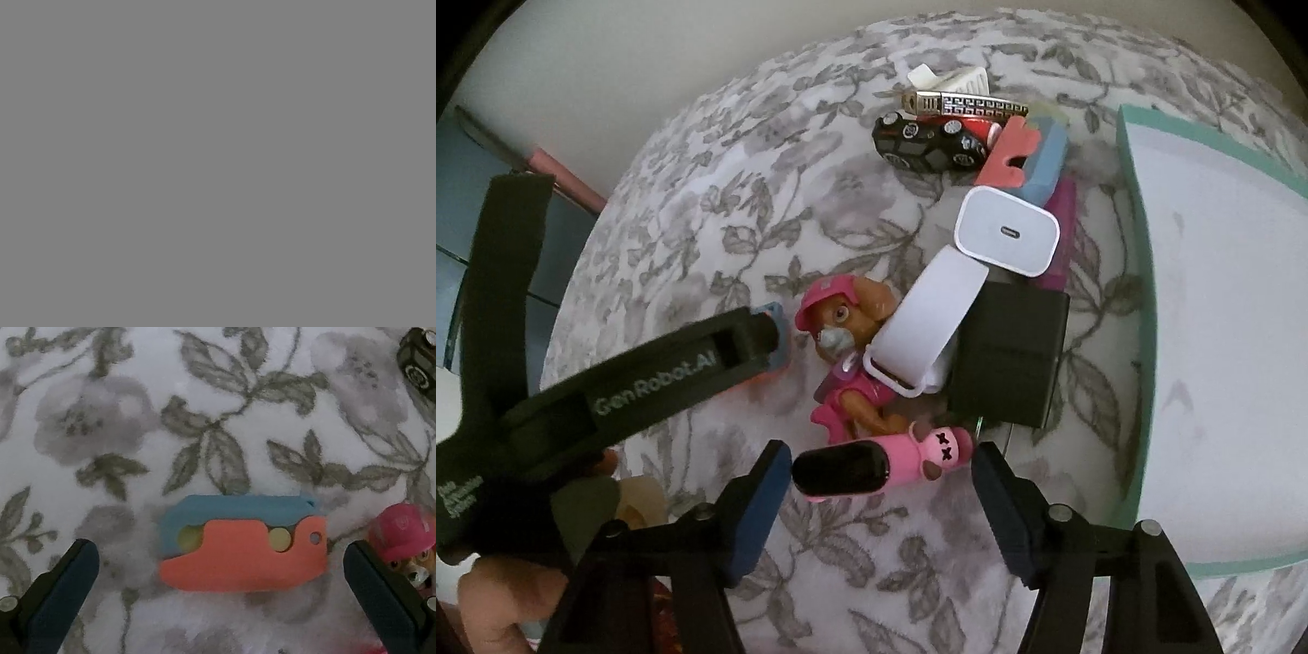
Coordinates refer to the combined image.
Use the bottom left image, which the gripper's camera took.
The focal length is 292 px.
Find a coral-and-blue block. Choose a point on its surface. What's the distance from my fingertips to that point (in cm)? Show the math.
Where the fingertips would meet: pixel (218, 534), depth ≈ 13.1 cm
Coral-and-blue block: pixel (244, 545), depth ≈ 11.4 cm
Ahead = object depth - fingertip depth = 11.4 - 13.1 = -1.7 cm
Right of the fingertips ≈ 1.1 cm
Down from the fingertips ≈ 0.0 cm
Straight-line distance = sqrt(ahead^2 + right^2 + down^2) = sqrt((-1.7)^2 + 1.1^2 + 0.0^2) = 2.0 cm
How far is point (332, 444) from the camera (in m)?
0.149
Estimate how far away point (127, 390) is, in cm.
15.6
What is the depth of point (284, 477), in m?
0.143
